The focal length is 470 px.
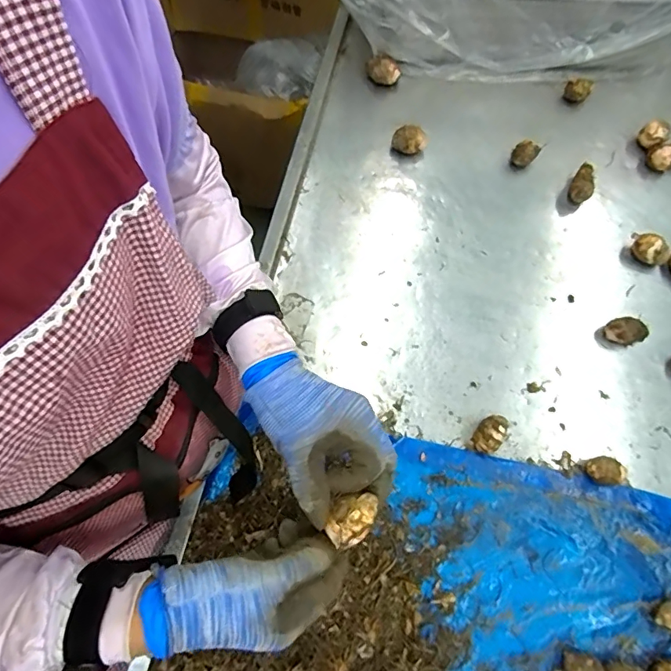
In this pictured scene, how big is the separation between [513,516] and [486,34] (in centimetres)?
64.5

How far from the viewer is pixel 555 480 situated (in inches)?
22.75

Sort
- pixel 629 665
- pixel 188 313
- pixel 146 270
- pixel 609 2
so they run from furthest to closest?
pixel 609 2, pixel 629 665, pixel 188 313, pixel 146 270

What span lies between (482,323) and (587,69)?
0.439 m

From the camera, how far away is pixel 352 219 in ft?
2.250

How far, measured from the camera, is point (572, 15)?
2.162 ft

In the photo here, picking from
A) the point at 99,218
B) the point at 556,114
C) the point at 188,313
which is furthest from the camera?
the point at 556,114

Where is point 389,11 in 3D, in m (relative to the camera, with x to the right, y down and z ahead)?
(0.075, -0.446, 0.652)

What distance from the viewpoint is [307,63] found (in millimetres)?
1190

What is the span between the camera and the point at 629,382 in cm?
61.8

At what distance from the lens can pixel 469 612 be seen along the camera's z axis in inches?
20.84

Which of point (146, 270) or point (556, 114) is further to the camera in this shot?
point (556, 114)

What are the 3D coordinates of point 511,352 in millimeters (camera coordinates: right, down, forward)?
(233, 22, 628)

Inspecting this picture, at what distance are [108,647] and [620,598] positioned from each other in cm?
52.9

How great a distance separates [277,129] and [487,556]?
0.972 m

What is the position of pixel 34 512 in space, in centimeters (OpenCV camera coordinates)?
(-23.4, 13.7, 36.9)

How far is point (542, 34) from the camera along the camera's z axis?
2.238ft

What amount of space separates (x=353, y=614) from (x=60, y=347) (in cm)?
43.5

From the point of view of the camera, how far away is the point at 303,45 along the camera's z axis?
1198 millimetres

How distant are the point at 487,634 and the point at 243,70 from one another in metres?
1.332

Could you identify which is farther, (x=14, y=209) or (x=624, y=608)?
(x=624, y=608)

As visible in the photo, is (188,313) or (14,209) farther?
(188,313)

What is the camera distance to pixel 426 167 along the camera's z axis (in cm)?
70.6
